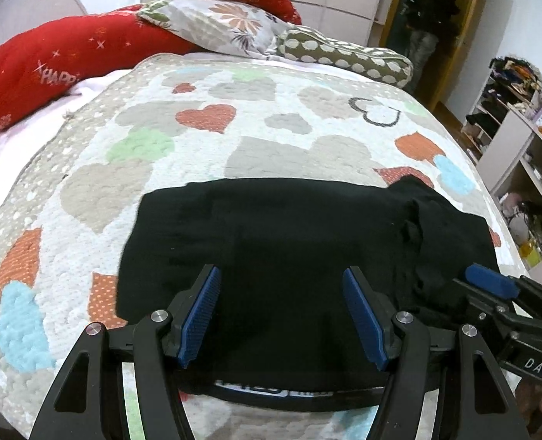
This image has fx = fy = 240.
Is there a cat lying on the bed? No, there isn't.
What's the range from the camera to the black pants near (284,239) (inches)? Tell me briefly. 6.9 inches or so.
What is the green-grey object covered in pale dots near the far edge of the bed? It is a pillow with a dotted pattern.
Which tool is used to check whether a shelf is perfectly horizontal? A spirit level
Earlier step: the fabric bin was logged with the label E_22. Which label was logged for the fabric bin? E_22
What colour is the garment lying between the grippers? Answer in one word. Black
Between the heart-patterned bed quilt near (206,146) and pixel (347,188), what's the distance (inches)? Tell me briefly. They're about 7.1 inches apart.
